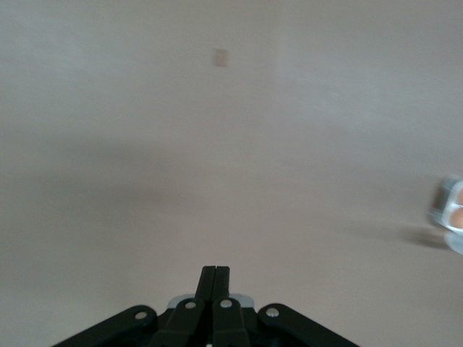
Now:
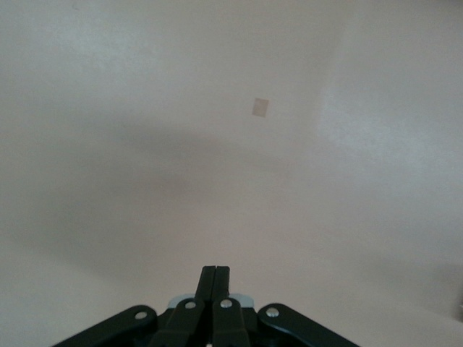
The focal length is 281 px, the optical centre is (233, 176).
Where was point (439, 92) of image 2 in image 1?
[383, 18]
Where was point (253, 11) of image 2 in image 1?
out of view
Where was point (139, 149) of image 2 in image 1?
[110, 118]
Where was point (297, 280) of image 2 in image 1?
[284, 219]
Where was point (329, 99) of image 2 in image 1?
[284, 39]
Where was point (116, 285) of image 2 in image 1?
[111, 260]
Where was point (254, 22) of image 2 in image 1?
out of view
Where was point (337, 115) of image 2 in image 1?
[294, 54]
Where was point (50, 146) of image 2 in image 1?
[15, 131]
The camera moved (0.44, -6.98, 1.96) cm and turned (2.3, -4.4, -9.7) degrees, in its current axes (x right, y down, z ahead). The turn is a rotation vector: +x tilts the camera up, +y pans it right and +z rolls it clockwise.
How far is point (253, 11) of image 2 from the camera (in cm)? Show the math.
Same point in image 1: out of view, so can't triangulate
Depth ≈ 46.4 cm
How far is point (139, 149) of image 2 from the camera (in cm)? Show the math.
Same point in image 1: (110, 118)
Lens distortion: small
Corrected for the turn = (110, 118) rotated by (-2.3, 4.4, 9.7) degrees = (146, 114)
Disparity in y = 114 - 149 = -35 px
Pixels from centre = 114 - 176 = -62 px
Depth = (focal length · move down - pixels from centre · move ahead) / disparity = (281 · (-6.98) - (-62) · 1.96) / (-35) = (-1961.38 - (-121.52)) / (-35) = -1839.86 / (-35) = 52.6 cm
